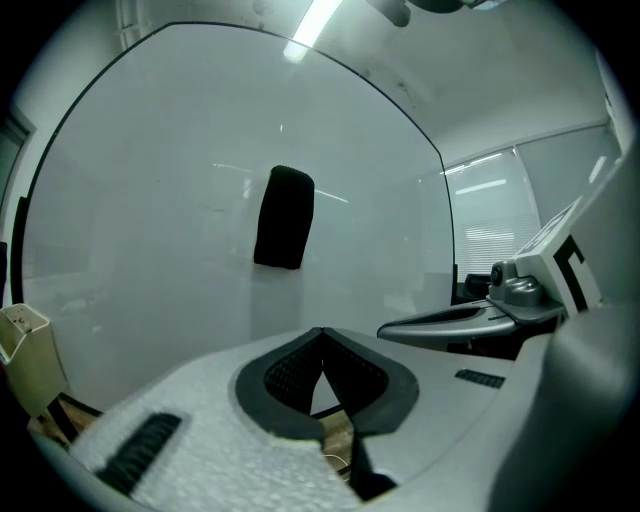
Query: Who's farther from the camera here, point (198, 294) or the eraser at (285, 218)?
Result: The eraser at (285, 218).
Query: Need the farther of point (447, 250) and point (402, 274) from the camera.
Result: Point (447, 250).
Query: Estimate the distance from the camera to point (331, 266). A rough figure will do.
Result: 20 centimeters.
